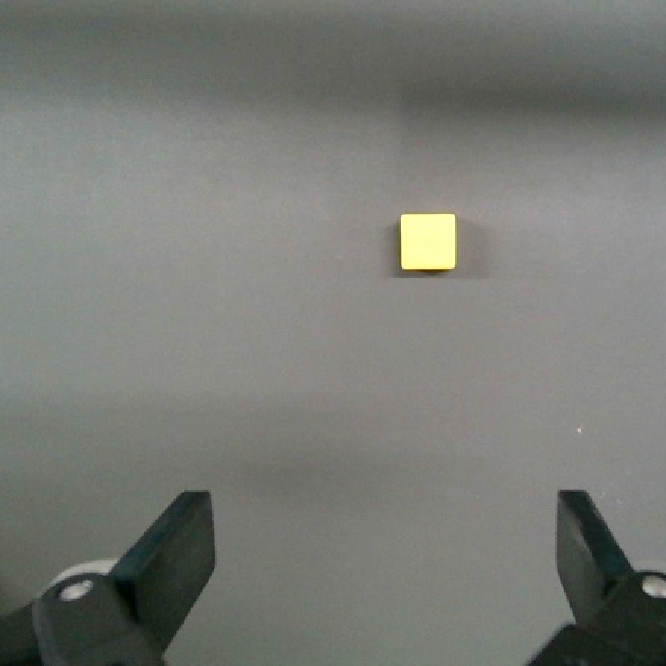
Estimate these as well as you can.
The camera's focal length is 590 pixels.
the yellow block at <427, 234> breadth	0.050 metres
